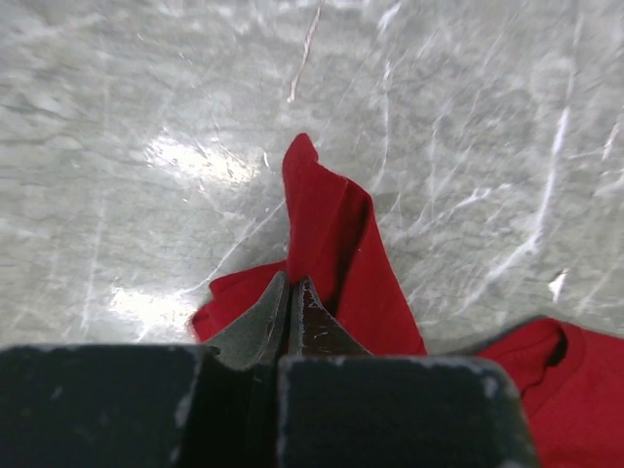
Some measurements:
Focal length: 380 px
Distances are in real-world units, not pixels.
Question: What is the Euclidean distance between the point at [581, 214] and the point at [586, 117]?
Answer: Around 6.8 cm

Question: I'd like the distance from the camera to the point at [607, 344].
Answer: Around 28.3 cm

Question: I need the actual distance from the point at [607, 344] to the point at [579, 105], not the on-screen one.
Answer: Around 17.7 cm

